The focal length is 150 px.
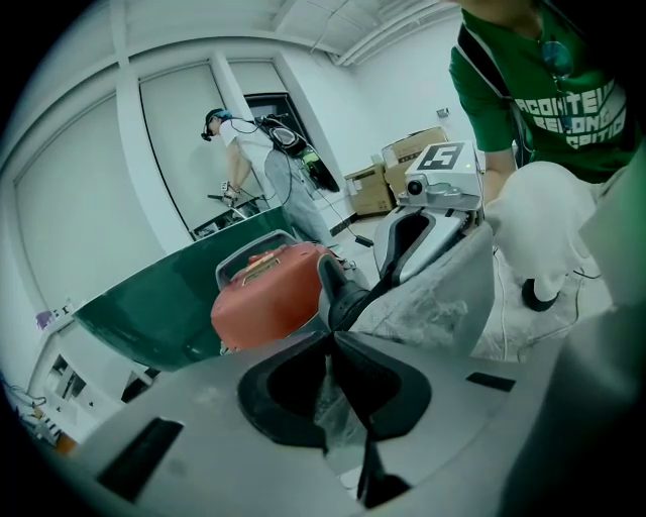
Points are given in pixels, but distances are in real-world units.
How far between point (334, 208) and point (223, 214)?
1128 millimetres

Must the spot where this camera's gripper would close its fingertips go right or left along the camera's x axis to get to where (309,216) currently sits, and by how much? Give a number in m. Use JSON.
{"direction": "left", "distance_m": 0.126}

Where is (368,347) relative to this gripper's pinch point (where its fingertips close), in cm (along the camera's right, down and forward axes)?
(1.7, -0.2, -3.0)

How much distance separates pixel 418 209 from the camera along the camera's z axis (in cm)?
15.9

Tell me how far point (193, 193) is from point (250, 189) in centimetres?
52.1

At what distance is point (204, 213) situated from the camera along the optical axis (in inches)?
42.31

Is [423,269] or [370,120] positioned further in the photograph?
[370,120]

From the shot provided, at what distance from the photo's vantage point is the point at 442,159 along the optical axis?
13.3cm

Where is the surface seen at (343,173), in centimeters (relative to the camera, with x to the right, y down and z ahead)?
(21.0, -103.1, 167.6)

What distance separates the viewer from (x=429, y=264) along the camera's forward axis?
0.379ft

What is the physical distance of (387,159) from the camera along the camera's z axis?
3.823 ft

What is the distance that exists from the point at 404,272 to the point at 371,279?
0.701m

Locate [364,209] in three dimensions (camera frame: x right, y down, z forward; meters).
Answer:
(0.441, -0.570, 1.666)

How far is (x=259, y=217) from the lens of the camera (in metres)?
0.631

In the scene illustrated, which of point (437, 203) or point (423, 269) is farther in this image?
point (437, 203)

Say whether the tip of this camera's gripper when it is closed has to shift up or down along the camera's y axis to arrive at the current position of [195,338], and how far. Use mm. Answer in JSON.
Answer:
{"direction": "down", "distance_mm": 247}

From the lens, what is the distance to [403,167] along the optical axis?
3.573 ft

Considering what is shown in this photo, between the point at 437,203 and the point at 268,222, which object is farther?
the point at 268,222

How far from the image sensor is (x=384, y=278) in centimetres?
12.6

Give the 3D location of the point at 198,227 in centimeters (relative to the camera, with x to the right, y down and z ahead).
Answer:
(-107.9, -27.0, 106.0)

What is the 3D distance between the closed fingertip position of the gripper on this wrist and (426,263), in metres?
0.091

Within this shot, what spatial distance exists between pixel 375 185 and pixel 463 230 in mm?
1491

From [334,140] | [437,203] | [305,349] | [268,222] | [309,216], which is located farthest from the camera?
[334,140]

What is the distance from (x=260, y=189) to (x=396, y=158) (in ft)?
4.208

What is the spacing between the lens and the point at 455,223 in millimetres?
117

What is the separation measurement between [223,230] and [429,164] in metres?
0.629

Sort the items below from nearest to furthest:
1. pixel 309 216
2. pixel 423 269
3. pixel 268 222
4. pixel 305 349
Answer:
pixel 305 349, pixel 423 269, pixel 268 222, pixel 309 216
